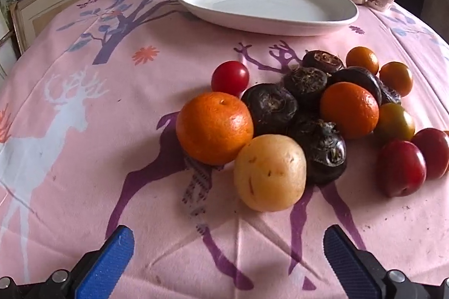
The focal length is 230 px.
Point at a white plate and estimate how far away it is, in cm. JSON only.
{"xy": [259, 3], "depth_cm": 29.1}
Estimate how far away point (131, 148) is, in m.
0.162
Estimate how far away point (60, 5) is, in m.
0.725
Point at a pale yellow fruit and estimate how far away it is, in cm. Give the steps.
Location: (269, 171)
Edges: (270, 134), (270, 211)
Span in the image = 211 - 134 = 77 px
True span ≈ 4.0 cm
Distance = focal length * true span / span in the image = 230 * 4.0 / 77 = 11.9 cm
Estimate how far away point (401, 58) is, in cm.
23.1
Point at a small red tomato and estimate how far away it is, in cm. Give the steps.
Location: (232, 76)
Edges: (213, 73), (249, 81)
Span in the image = sqrt((249 - 213)^2 + (81 - 73)^2) = 37 px
True span ≈ 2.8 cm
Distance = focal length * true span / span in the image = 230 * 2.8 / 37 = 17.4 cm
